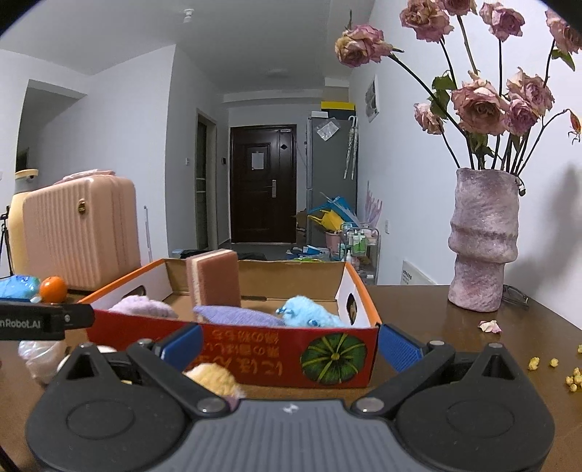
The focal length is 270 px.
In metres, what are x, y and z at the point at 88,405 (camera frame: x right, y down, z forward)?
(-0.048, 0.034, 0.044)

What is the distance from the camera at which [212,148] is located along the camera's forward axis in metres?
3.89

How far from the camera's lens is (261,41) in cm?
235.0

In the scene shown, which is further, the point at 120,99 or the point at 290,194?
the point at 290,194

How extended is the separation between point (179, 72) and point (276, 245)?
3.39 metres

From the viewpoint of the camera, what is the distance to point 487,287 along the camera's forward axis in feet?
1.24

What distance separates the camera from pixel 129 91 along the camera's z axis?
224.8cm

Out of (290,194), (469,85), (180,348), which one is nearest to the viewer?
(180,348)

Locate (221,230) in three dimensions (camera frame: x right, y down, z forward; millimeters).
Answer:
(-1248, -562, 4636)

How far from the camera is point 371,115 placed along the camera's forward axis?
201.5cm

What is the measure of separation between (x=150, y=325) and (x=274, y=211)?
4.78m

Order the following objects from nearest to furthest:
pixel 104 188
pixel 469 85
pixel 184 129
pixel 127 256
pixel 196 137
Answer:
pixel 469 85 < pixel 104 188 < pixel 127 256 < pixel 184 129 < pixel 196 137

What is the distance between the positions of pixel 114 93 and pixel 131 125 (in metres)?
0.61

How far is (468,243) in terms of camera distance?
15.11 inches

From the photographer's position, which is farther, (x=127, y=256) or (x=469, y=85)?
(x=127, y=256)

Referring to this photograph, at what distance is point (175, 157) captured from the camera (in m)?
2.70

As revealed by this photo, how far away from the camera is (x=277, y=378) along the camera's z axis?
24.3cm

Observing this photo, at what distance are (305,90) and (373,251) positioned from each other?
351.2 cm

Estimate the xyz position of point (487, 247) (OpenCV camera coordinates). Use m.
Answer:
(0.317, -0.024, 0.355)

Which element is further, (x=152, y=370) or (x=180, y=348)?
(x=180, y=348)

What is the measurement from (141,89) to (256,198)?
2914 millimetres

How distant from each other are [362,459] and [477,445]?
25 millimetres

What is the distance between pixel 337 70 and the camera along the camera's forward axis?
9.493 ft
